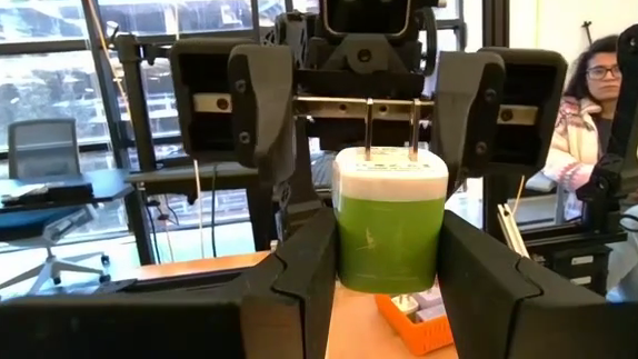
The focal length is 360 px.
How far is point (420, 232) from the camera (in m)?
0.09
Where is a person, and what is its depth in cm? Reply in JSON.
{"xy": [614, 126], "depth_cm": 72.1}
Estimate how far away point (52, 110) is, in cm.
285.7
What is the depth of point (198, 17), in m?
3.01
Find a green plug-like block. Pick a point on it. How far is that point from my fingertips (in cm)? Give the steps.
Where the fingertips would meet: pixel (383, 225), depth: about 11.0 cm
Green plug-like block: pixel (389, 226), depth: about 9.3 cm
Ahead = object depth - fingertip depth = 9.3 - 11.0 = -1.7 cm
Right of the fingertips: about 0.0 cm
Down from the fingertips: about -0.3 cm
Distance = sqrt(ahead^2 + right^2 + down^2) = sqrt((-1.7)^2 + 0.0^2 + (-0.3)^2) = 1.7 cm
